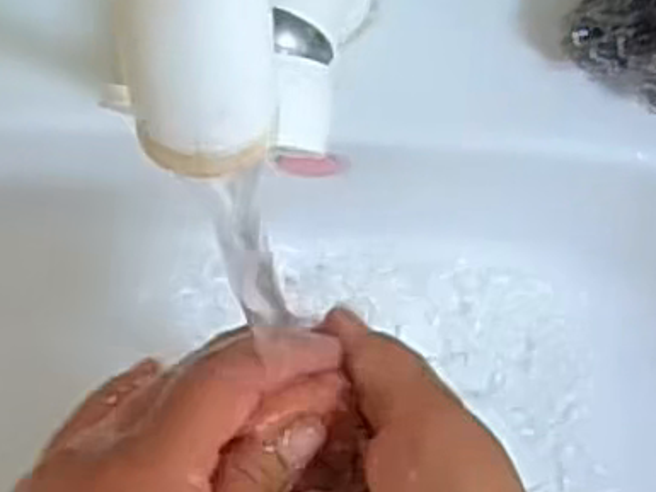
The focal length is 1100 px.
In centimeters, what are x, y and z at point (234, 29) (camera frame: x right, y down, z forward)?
(-1.2, -2.9, 15.2)

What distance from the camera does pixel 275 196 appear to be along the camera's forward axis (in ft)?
1.83

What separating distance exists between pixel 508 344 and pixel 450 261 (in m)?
0.05

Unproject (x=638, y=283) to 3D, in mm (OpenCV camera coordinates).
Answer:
(150, 18, 518)

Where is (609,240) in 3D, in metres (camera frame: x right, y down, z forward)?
(0.137, -0.002, 0.524)

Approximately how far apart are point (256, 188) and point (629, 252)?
0.613ft

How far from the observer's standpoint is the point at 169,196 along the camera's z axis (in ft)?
1.77

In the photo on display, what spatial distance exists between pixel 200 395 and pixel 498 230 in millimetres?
280

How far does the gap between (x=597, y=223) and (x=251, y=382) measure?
269mm

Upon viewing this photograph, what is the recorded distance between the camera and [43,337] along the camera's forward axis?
0.51 m

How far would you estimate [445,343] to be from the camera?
21.94 inches

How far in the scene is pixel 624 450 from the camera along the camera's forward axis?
0.52 metres

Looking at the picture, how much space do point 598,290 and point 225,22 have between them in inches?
16.09

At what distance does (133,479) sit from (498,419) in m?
0.29

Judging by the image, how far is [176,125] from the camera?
159 millimetres

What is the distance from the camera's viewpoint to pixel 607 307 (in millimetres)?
527

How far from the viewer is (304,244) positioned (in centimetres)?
56.2

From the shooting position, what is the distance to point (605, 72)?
44.1 cm
